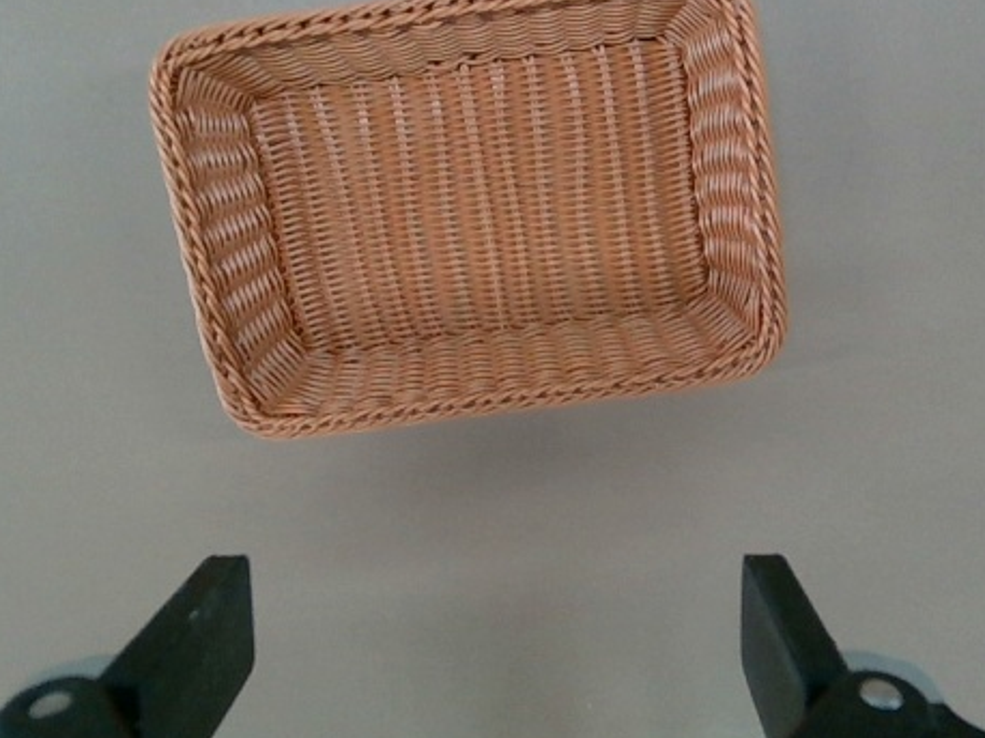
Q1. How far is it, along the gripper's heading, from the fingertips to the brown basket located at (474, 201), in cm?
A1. The gripper's remaining advance to be level with the brown basket located at (474, 201) is 37.5 cm.

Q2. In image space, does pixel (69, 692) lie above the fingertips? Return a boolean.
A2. False.

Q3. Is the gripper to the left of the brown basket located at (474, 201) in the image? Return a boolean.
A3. false

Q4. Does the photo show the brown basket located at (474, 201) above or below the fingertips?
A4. The brown basket located at (474, 201) appears above the fingertips in the photo.

